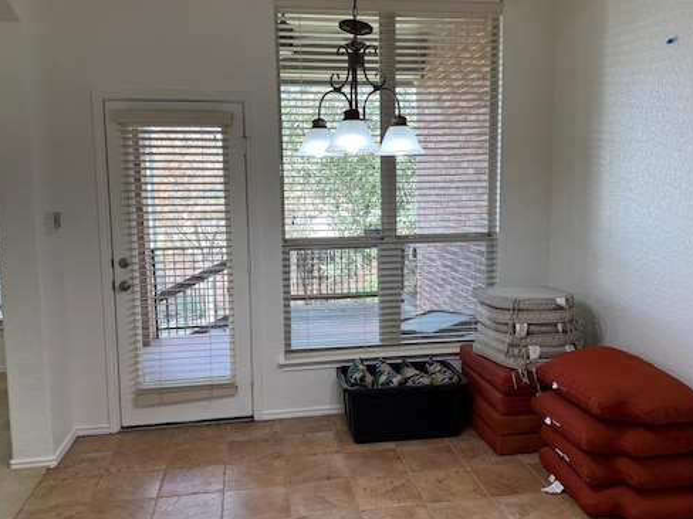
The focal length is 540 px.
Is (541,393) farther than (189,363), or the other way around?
(189,363)

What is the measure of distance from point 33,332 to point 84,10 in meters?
1.80

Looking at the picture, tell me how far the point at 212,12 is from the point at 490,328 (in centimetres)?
245

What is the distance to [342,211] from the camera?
3.39m

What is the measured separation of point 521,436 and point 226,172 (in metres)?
2.26

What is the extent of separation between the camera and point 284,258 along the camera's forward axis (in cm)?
338

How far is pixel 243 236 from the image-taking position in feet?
10.8

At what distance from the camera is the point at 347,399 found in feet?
10.4

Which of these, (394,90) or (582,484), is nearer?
(582,484)

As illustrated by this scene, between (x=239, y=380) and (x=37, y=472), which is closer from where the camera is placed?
(x=37, y=472)

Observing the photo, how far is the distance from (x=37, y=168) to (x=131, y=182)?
498 mm

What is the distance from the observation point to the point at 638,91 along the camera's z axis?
2.67m

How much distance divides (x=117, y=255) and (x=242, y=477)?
146cm

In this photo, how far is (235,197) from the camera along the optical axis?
325cm

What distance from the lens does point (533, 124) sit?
11.4ft

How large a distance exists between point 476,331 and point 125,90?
256 centimetres

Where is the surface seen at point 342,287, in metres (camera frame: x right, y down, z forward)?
(-0.02, 0.18, 3.46)

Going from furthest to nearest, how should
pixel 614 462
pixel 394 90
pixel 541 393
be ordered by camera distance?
1. pixel 394 90
2. pixel 541 393
3. pixel 614 462

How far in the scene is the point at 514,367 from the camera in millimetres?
2914

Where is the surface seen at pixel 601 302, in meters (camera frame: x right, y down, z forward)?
(1.46, 0.25, 3.06)

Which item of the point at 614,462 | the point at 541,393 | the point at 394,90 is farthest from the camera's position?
the point at 394,90

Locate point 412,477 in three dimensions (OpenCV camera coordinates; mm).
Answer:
(337, 1105, 2744)

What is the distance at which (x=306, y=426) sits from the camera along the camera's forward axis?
132 inches
